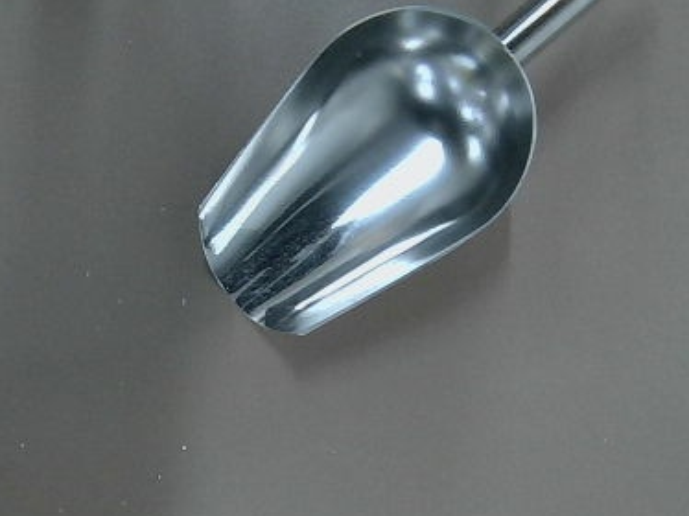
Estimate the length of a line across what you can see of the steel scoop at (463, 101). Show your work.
Physical size: about 8.4 cm
Edges: (377, 15), (528, 166)
Apparent size = sqrt((528 - 377)^2 + (166 - 15)^2) = 214 px
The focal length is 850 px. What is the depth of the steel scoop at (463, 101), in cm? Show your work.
Depth = focal length * physical size / apparent size = 850 * 8.4 / 214 = 33.4 cm
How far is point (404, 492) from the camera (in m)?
0.364
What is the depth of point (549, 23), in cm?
33.0
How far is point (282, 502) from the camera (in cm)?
36.4
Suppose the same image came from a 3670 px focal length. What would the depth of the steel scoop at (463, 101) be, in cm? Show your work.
Depth = focal length * physical size / apparent size = 3670 * 8.4 / 214 = 144.1 cm
